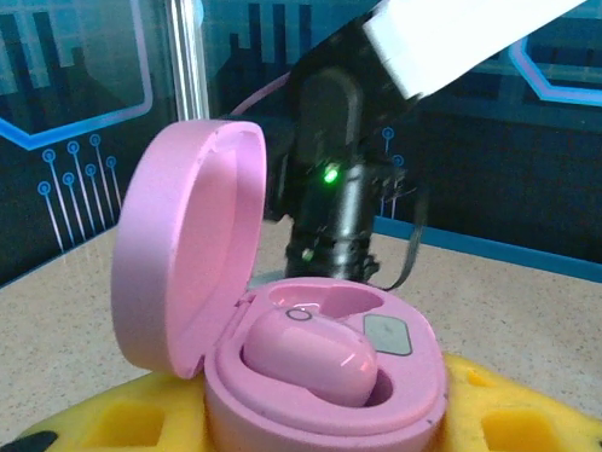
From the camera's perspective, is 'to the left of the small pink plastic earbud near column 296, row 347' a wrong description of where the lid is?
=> no
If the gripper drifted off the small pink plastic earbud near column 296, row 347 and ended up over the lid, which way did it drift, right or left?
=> left
